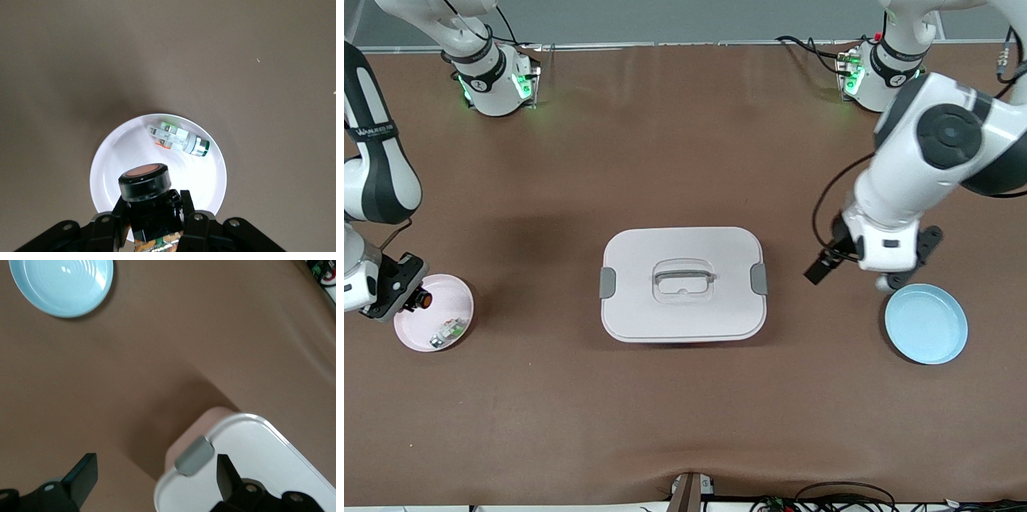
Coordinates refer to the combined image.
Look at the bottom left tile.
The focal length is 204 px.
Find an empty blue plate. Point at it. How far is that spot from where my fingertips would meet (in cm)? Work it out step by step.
Where the fingertips would meet: at (156, 465), depth ≈ 16.4 cm
Empty blue plate: at (63, 283), depth ≈ 38.9 cm
Forward = object depth - fingertip depth = 38.9 - 16.4 = 22.5 cm
Right of the fingertips ≈ -19.4 cm
Down from the fingertips ≈ -26.4 cm
Total distance = √(forward² + right² + down²) = √(22.5² + (-19.4)² + (-26.4)²) = 39.7 cm
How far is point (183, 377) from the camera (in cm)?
44.4
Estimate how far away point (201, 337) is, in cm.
43.1
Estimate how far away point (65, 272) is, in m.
0.385
